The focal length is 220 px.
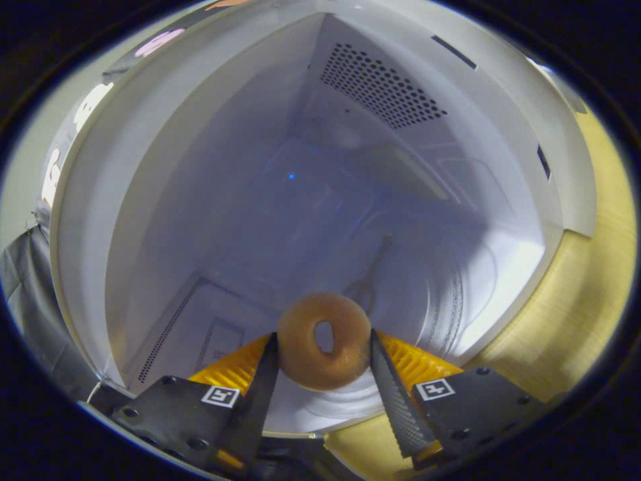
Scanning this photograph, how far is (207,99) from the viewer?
8.5 cm

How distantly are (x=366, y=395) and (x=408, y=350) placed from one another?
0.072 metres

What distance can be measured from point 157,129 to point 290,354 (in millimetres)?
162

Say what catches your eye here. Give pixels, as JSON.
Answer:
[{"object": "brown doughnut", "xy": [324, 341]}, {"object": "microwave oven", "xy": [264, 200]}, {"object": "wooden table", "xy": [583, 308]}]

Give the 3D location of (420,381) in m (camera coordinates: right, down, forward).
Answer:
(0.045, 0.070, 0.067)

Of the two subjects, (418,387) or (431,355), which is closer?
(418,387)

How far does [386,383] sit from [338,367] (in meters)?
0.037

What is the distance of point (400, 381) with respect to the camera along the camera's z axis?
0.225ft

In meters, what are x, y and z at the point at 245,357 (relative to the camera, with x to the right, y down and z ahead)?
(-0.040, 0.072, 0.094)

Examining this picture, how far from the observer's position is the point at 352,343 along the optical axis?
0.120 metres

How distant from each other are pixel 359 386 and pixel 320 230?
23.9 cm

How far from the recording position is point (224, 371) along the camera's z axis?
7.7 cm

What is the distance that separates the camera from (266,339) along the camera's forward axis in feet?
0.398

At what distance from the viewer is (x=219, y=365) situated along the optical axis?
3.25 inches

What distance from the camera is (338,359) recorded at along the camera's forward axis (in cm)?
11.2

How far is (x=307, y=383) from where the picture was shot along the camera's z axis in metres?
0.101
